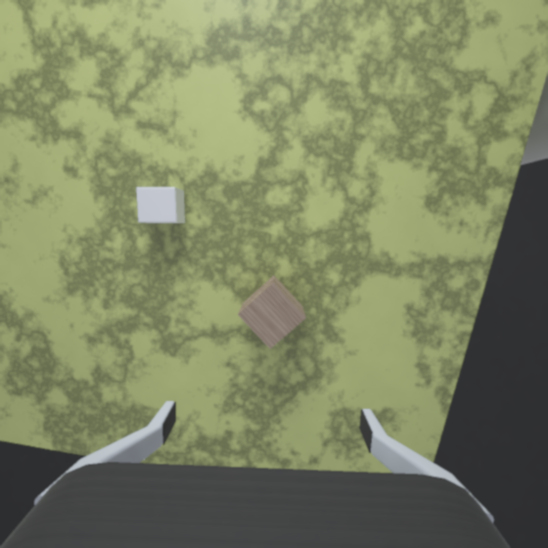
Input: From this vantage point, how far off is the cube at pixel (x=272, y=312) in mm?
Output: 264
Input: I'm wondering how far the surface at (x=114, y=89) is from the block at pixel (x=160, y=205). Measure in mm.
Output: 111
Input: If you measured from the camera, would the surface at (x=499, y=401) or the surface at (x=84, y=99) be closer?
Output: surface at (x=84, y=99)
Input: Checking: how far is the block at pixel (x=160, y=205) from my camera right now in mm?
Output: 266
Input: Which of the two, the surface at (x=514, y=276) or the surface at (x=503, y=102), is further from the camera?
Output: surface at (x=514, y=276)
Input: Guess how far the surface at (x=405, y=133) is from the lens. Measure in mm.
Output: 280
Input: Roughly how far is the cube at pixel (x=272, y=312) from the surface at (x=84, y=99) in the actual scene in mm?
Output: 244
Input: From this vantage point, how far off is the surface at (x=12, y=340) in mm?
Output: 312
